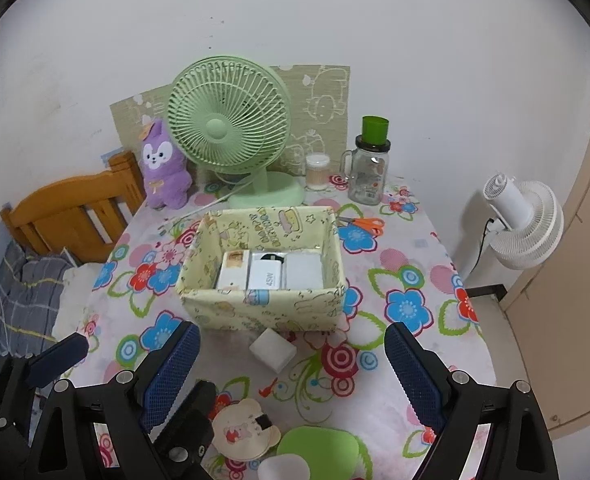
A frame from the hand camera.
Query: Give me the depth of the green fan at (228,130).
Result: 338 millimeters from the camera.
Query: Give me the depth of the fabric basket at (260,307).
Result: 272 millimeters from the camera.
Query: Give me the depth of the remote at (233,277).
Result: 366 millimeters from the camera.
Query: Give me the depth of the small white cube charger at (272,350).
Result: 284 millimeters from the camera.
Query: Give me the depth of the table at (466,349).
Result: 279 millimeters from the camera.
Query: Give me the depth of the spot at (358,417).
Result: 236 millimeters from the camera.
